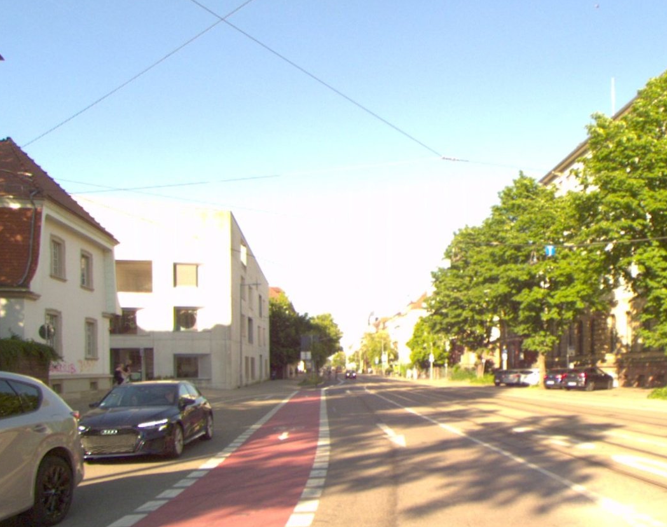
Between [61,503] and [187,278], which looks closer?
[61,503]

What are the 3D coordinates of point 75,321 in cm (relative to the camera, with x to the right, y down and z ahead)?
(-1100, 277, 2780)

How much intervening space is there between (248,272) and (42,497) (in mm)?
50042

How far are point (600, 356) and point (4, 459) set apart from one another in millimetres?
43029

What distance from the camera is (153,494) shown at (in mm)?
8269

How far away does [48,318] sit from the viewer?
2571 cm

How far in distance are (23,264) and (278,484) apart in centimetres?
1854

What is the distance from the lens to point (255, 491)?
8.06m

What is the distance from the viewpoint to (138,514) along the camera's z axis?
281 inches

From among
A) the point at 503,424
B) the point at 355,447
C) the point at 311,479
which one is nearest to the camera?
the point at 311,479

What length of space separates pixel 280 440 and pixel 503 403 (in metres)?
13.3

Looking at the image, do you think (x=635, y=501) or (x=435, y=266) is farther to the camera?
(x=435, y=266)

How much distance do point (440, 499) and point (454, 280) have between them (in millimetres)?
49172

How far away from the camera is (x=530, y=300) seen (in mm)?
36290

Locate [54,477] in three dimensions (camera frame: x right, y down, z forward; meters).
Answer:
(-2.93, 2.32, 6.47)

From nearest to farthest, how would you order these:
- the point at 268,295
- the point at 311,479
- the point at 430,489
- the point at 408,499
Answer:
the point at 408,499 < the point at 430,489 < the point at 311,479 < the point at 268,295

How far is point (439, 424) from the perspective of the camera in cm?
1561

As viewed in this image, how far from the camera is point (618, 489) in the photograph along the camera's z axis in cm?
680

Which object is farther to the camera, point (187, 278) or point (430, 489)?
point (187, 278)

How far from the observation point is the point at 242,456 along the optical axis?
11.4 meters

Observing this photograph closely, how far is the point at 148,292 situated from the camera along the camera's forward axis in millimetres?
46490

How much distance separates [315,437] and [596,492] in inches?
328

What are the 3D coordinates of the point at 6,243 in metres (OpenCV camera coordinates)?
(-11.56, -0.43, 24.04)
